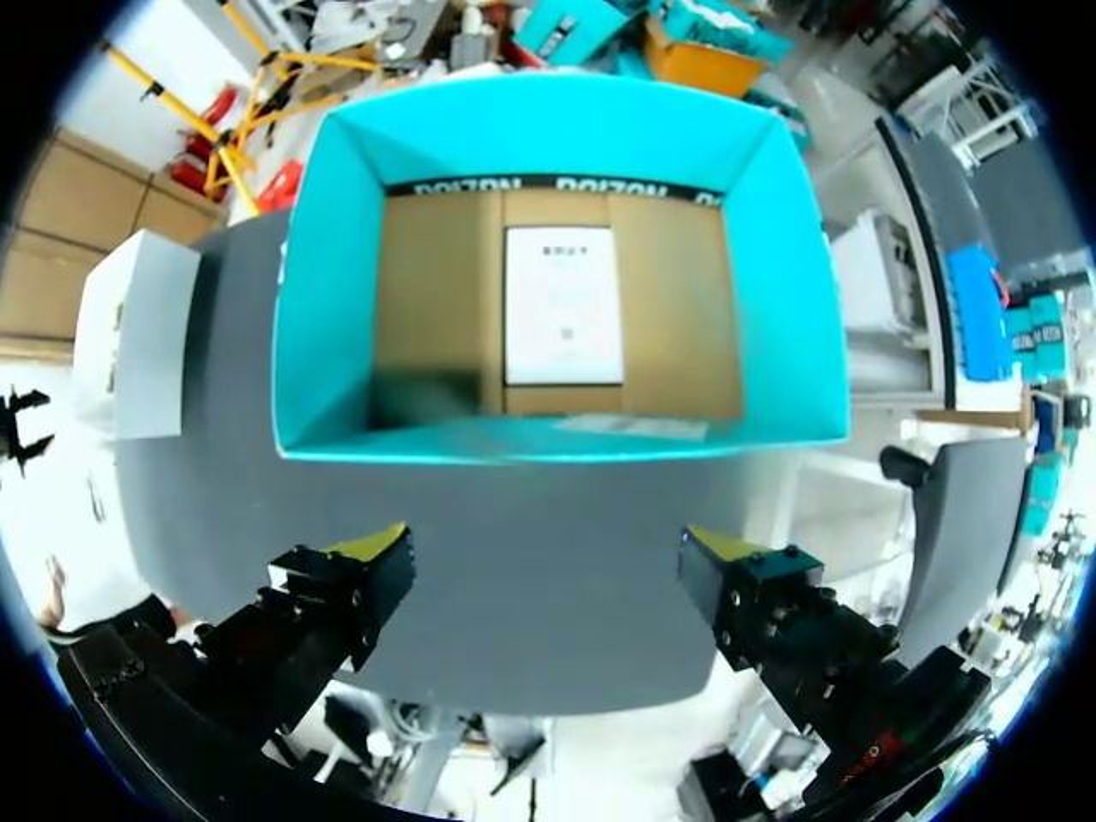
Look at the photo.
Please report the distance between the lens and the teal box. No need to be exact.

The depth is 0.28 m.

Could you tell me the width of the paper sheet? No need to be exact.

Roughly 0.11 m.

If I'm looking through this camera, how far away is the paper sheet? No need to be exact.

The camera is 0.35 m from the paper sheet.

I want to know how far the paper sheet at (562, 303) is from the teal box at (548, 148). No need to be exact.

It comes to 0.16 m.

